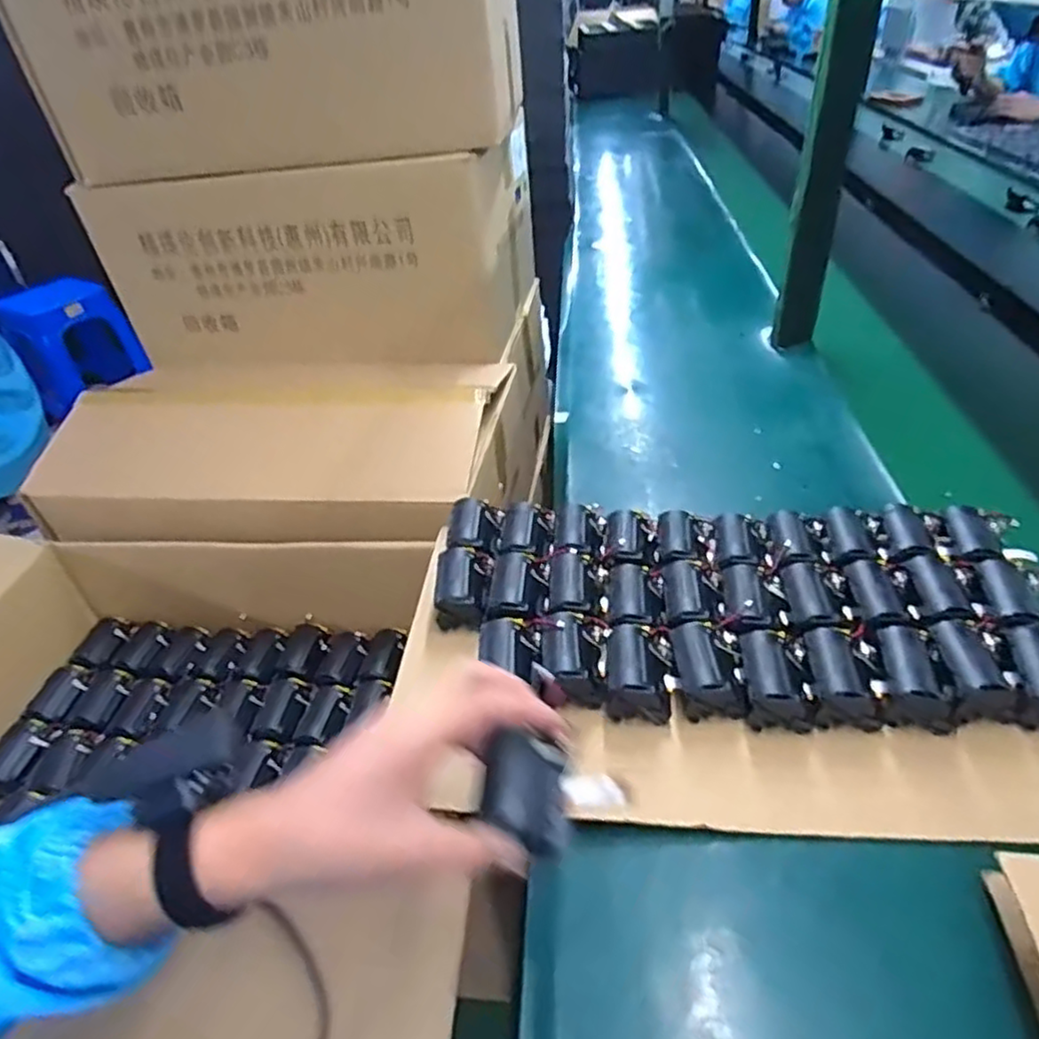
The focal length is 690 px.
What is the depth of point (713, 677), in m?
0.515
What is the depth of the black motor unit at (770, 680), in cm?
52.1
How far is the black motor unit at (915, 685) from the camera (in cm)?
50.6
